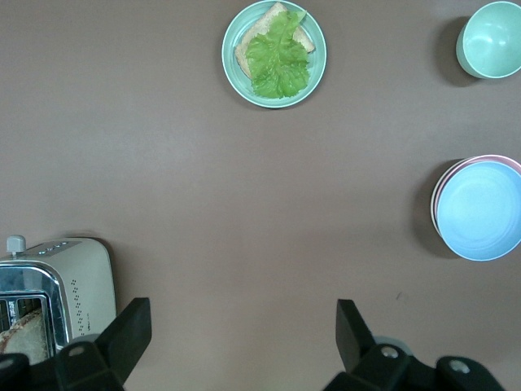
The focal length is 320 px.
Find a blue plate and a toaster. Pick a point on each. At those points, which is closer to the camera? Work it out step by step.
Blue plate: pixel (480, 210), depth: about 65.0 cm
Toaster: pixel (48, 286), depth: about 47.8 cm
Depths: 47.8 < 65.0
Closer: toaster
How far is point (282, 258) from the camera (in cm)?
66.0
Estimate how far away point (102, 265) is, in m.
0.608
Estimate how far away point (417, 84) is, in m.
0.627
